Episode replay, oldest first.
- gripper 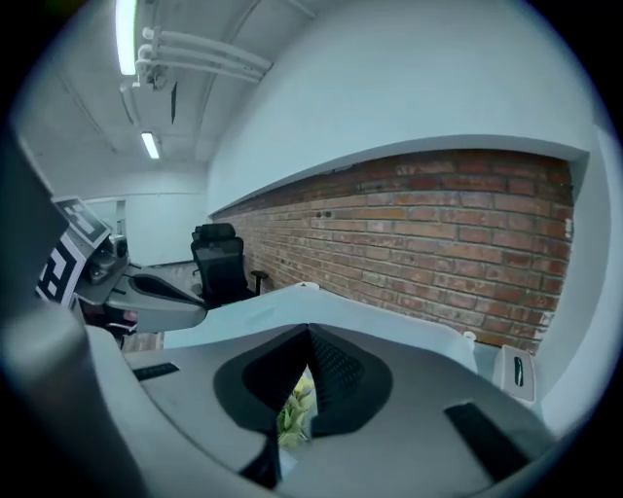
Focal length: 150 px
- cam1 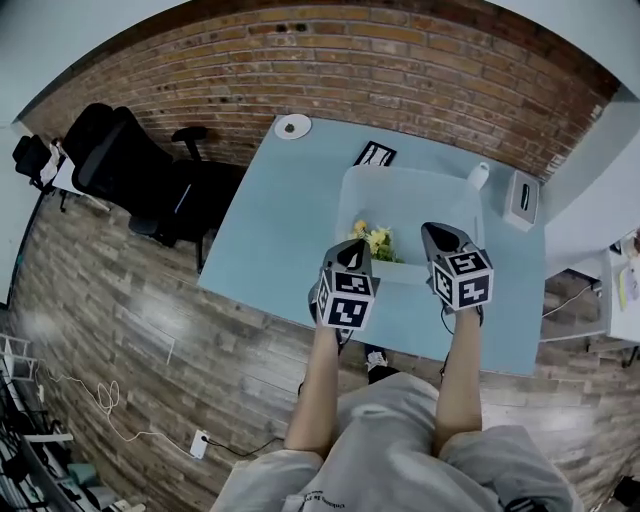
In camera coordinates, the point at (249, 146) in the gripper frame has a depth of 115.0 centimetres.
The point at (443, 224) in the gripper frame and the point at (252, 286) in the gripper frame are 172.9 centimetres apart.
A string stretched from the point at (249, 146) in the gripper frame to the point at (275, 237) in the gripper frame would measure 91.2 centimetres.
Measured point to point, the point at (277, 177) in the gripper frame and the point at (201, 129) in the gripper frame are 289.9 centimetres apart.
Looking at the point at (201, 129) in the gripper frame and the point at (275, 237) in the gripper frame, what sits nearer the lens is the point at (275, 237) in the gripper frame.
